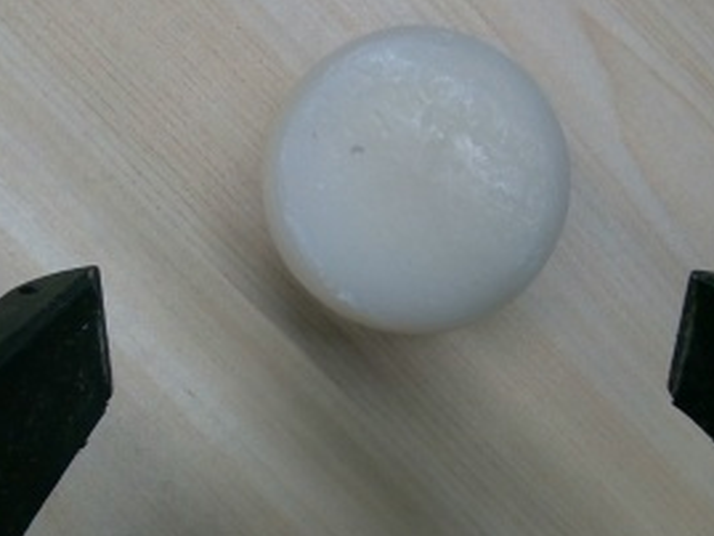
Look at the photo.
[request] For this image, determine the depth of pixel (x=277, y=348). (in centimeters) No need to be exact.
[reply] 15 centimeters
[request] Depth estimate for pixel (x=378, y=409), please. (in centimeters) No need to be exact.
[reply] 15 centimeters
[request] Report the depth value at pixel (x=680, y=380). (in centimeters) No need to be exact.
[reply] 9 centimeters
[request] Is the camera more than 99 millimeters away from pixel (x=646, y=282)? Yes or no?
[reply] Yes
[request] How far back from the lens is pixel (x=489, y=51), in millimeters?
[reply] 120 millimeters
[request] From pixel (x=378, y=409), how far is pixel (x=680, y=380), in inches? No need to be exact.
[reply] 3 inches
